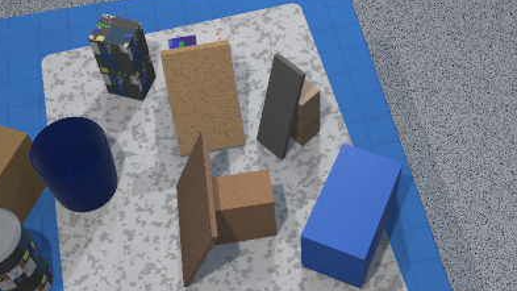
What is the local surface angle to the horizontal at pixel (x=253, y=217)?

90°.

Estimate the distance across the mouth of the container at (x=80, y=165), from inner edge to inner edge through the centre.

8.1 centimetres.

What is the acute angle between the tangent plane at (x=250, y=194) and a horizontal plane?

0°.

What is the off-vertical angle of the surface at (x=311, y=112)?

0°.

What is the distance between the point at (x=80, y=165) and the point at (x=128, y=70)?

13.0 centimetres.

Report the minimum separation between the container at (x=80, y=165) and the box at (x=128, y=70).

9.2 centimetres.

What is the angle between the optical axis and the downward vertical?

33°.

